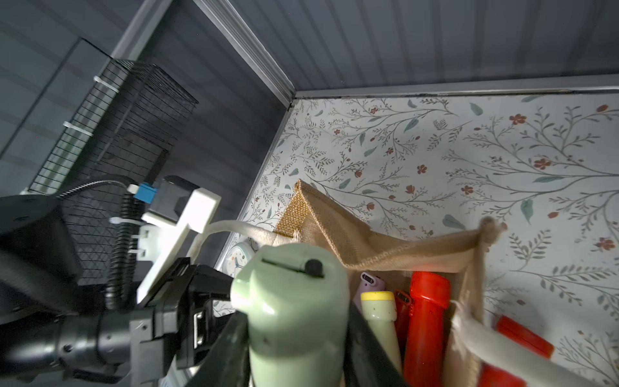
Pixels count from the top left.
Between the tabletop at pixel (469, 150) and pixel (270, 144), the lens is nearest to the tabletop at pixel (469, 150).
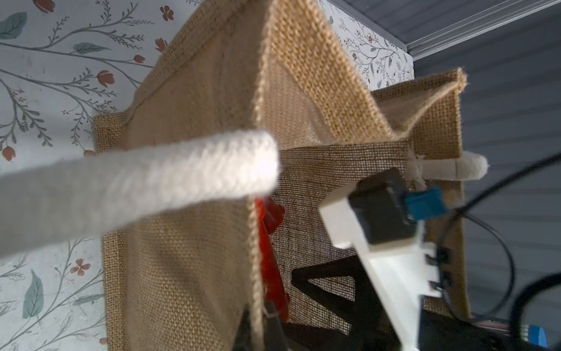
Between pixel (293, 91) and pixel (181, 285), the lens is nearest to pixel (293, 91).
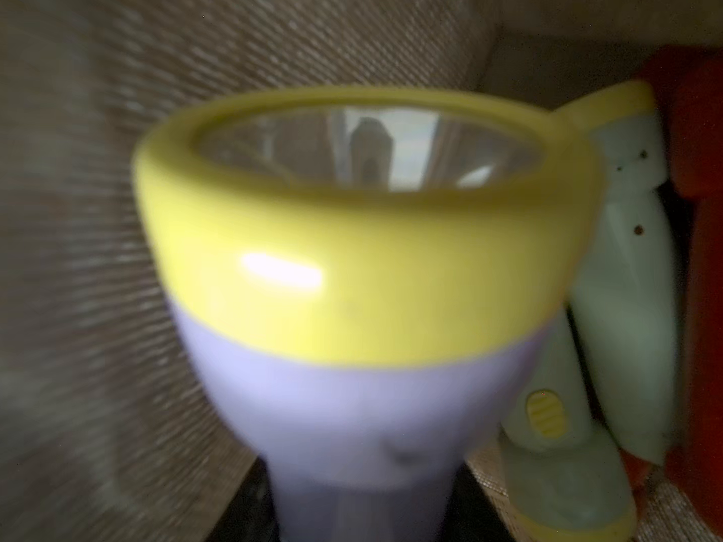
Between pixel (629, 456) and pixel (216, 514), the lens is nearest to pixel (216, 514).
